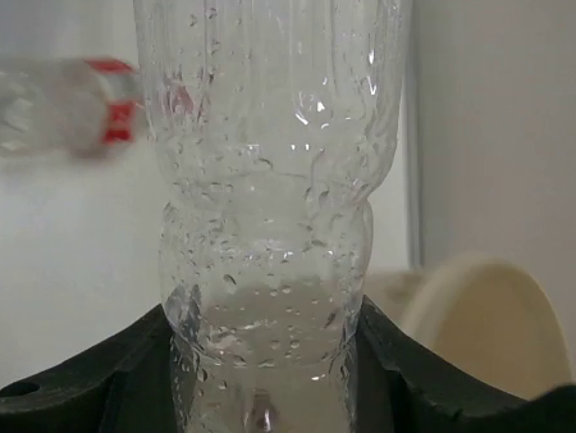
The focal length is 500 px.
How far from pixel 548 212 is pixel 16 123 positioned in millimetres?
562

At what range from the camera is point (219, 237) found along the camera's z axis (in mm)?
109

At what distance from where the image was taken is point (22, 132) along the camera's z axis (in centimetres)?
30.7

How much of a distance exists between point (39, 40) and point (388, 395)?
0.381 m

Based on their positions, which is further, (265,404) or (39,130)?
(39,130)

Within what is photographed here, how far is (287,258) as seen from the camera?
0.110 m

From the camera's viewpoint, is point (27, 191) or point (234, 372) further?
point (27, 191)

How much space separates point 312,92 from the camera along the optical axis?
0.105 meters

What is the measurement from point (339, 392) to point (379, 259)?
0.506 meters

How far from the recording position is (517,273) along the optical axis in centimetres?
30.9

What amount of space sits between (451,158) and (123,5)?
476 millimetres

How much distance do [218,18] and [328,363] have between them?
0.079 meters

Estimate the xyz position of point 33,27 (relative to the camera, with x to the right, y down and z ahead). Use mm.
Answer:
(-183, -136, 364)

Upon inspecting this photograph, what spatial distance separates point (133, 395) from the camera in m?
0.084

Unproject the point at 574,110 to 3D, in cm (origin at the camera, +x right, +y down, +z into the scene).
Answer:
(33.8, -12.5, 59.2)

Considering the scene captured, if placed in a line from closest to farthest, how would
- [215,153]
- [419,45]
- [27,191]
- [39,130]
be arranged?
[215,153]
[39,130]
[27,191]
[419,45]

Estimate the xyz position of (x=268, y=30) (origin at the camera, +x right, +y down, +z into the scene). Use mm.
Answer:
(-4, -36, 100)

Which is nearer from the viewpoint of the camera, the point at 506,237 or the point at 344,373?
the point at 344,373

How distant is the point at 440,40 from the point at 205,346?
0.739 meters

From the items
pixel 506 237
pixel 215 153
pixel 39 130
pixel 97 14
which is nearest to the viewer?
pixel 215 153

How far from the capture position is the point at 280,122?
10.5 centimetres

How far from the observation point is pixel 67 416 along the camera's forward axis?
60 mm

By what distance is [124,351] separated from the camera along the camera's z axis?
0.302 ft
